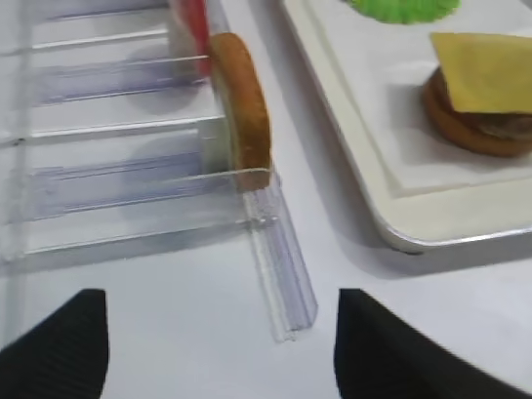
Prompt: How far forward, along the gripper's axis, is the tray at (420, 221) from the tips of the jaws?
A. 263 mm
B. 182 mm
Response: B.

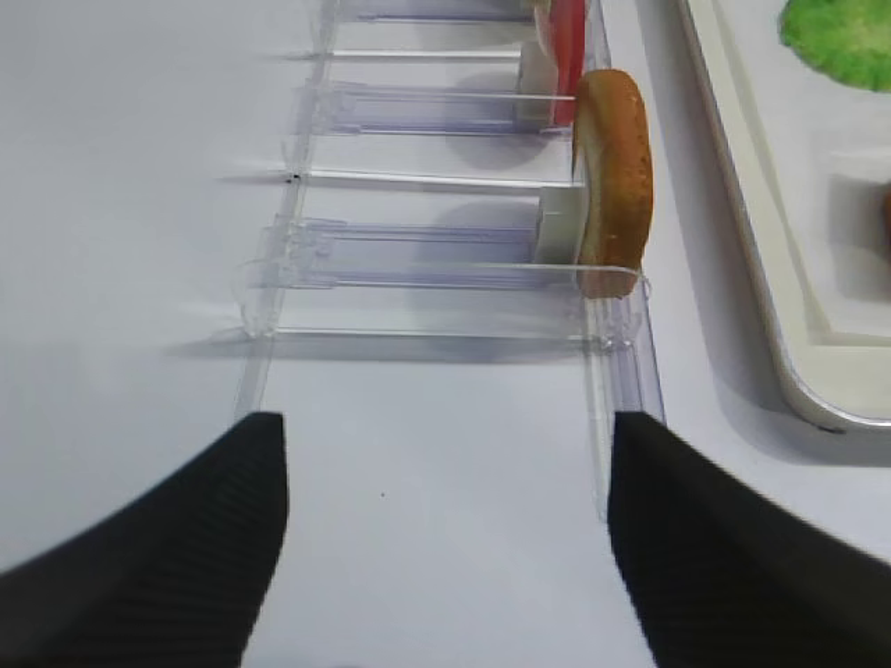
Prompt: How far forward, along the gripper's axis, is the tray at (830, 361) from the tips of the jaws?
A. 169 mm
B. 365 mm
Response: A.

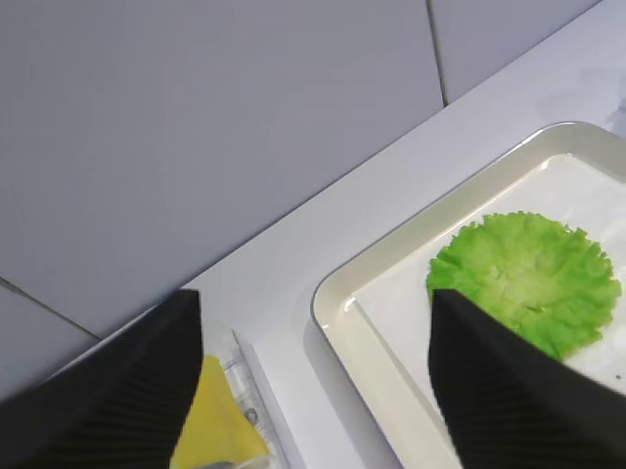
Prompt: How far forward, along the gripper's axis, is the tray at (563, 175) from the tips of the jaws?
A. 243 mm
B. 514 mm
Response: A.

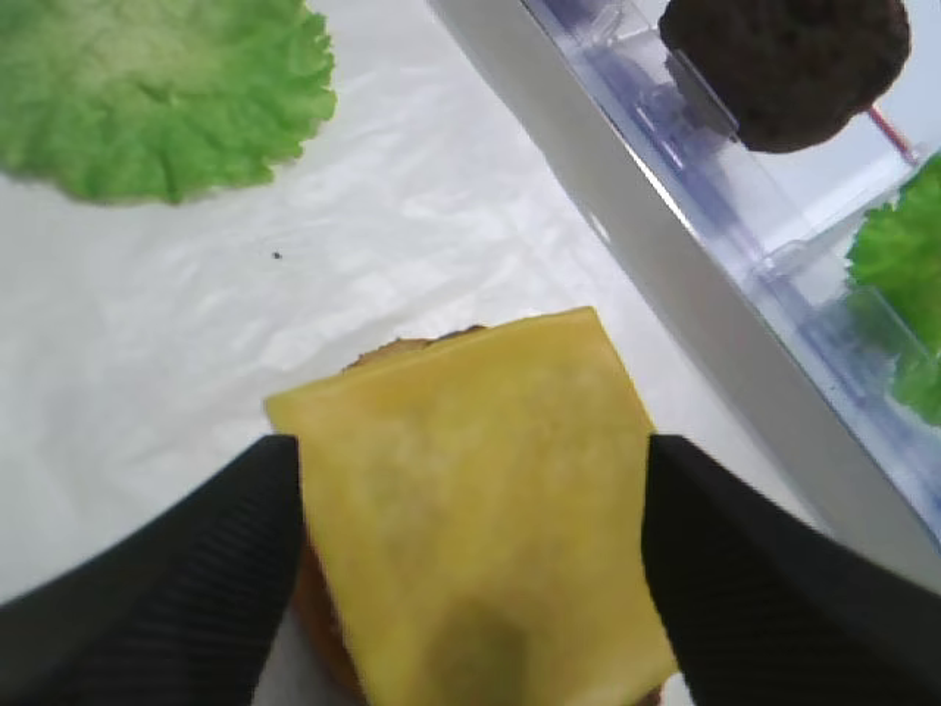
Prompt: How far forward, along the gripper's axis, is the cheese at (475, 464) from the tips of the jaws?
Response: 24 mm

